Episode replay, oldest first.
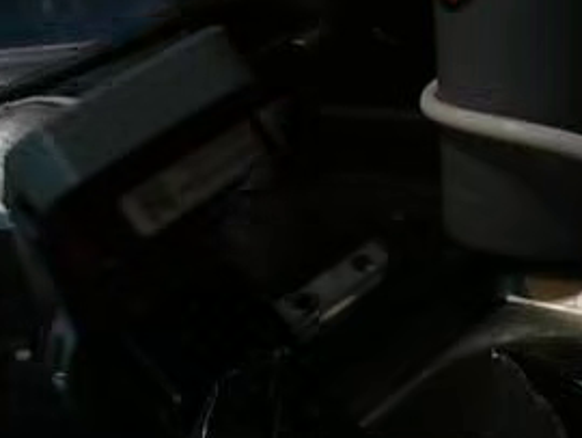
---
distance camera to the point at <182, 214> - 17.8 centimeters
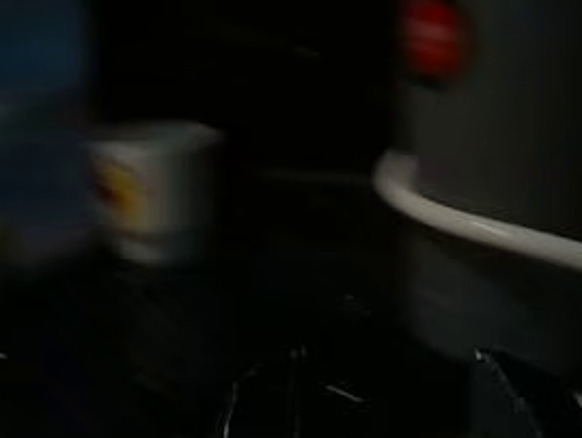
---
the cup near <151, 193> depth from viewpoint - 55.7 centimeters
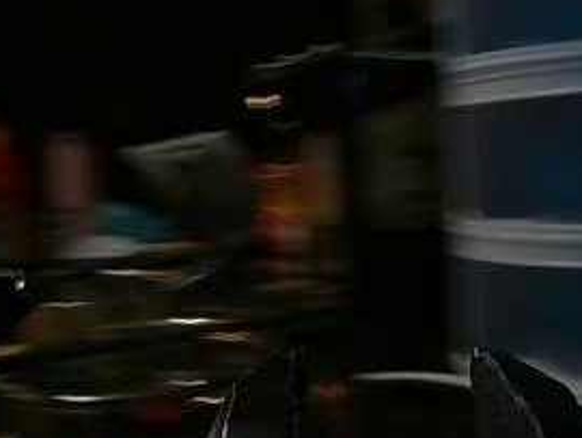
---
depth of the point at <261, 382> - 9.8 centimeters
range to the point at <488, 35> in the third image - 56.4 centimeters
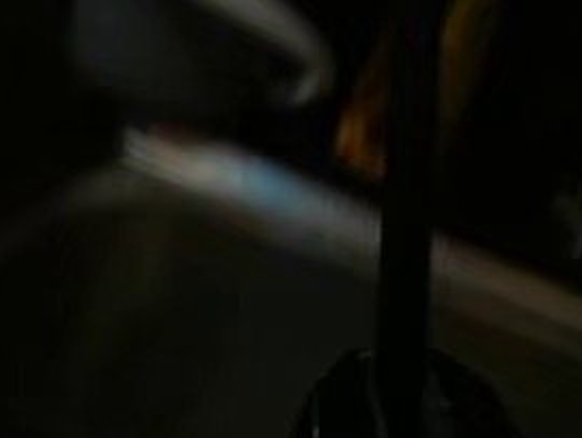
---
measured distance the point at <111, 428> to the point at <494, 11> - 30.9 centimeters
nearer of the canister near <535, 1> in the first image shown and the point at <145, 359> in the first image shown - the point at <145, 359> in the first image shown
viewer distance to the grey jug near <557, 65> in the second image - 36.1 centimeters
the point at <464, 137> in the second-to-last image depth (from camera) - 57.0 centimeters
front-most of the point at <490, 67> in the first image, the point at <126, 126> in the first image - the point at <126, 126> in the first image
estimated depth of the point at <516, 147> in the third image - 55.3 centimeters
